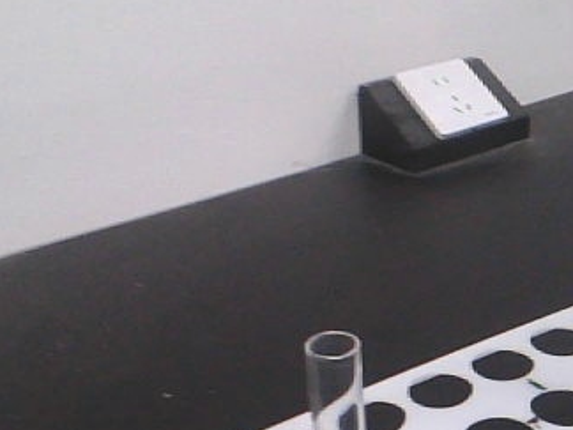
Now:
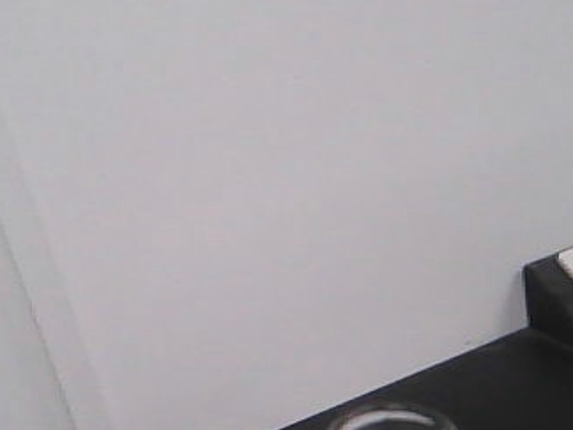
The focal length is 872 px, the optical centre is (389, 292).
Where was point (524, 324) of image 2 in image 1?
[356, 149]
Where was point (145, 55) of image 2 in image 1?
out of view
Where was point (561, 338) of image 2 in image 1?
[391, 161]
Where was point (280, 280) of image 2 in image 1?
[80, 59]
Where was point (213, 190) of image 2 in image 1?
out of view
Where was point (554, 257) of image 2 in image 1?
[391, 78]
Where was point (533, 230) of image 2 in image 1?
[369, 47]
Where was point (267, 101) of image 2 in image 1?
out of view
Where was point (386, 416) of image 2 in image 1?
moved
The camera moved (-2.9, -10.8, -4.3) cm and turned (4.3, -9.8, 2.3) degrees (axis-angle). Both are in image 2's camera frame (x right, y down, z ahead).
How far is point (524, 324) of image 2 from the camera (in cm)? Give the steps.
Same point in image 1: (356, 149)
Lens distortion: small
Corrected for the turn = (356, 149) rotated by (-4.3, 9.8, -2.3) degrees = (501, 213)
Parallax in y = 213 − 324 = -111 px
Pixels from centre = 213 − 292 = -79 px
Depth = (focal length × move down − pixels from centre × move ahead) / parallax = (872 × (-10.8) − (-79) × (-4.3)) / (-111) = (-9417.6 − 339.7) / (-111) = -9757.3 / (-111) = 87.9 cm
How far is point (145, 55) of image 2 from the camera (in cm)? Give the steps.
Same point in image 1: out of view, so can't triangulate
Depth by eye ≈ 65.5 cm
